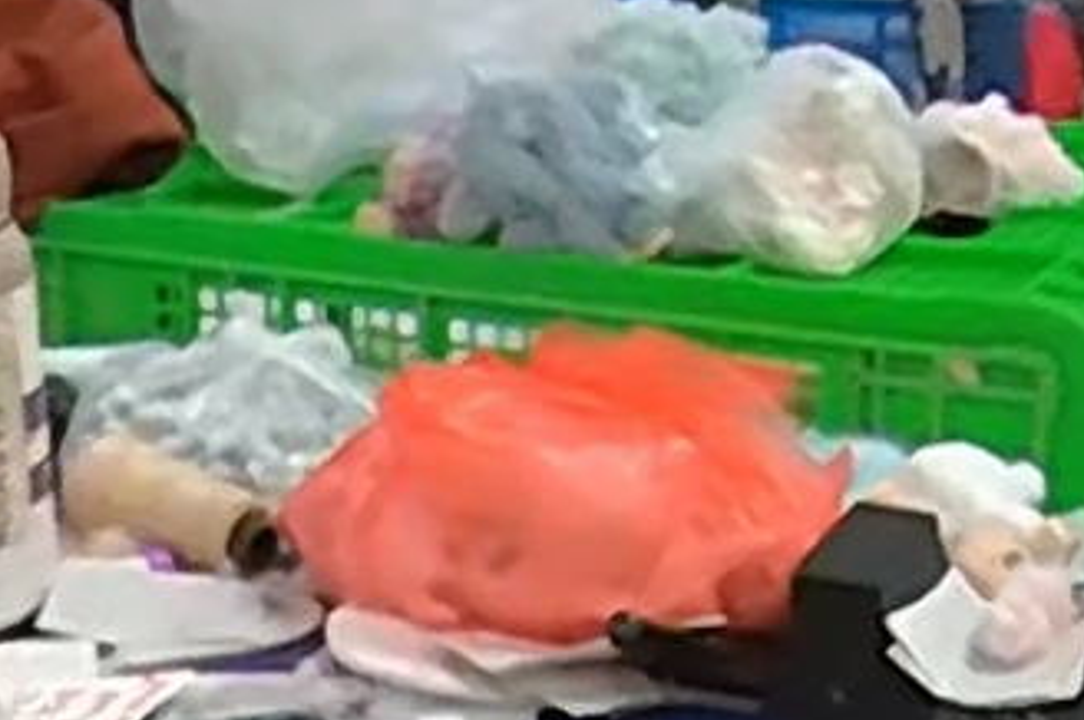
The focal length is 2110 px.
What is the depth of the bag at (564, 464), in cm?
86.0
